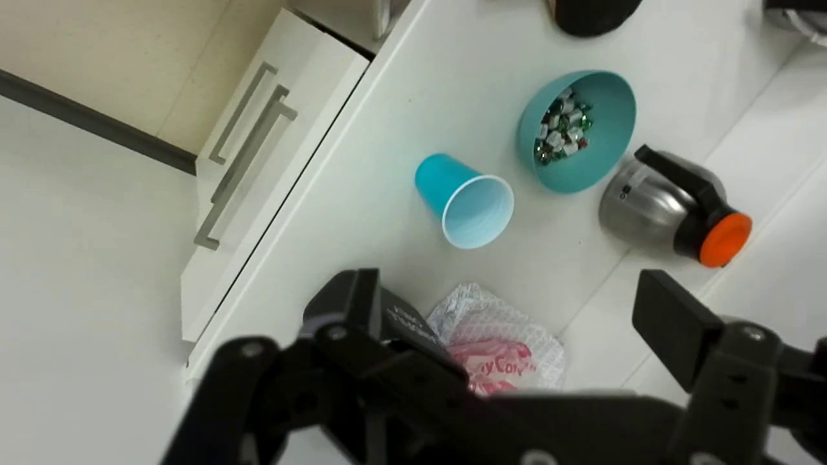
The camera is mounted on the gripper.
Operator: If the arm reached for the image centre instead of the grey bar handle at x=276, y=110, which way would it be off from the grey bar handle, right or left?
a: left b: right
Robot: b
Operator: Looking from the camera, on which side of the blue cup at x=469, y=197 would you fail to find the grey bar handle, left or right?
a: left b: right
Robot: b
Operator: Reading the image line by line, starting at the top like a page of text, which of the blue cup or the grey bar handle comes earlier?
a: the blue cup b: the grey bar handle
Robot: b
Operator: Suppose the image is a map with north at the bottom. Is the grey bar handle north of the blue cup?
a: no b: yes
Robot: a
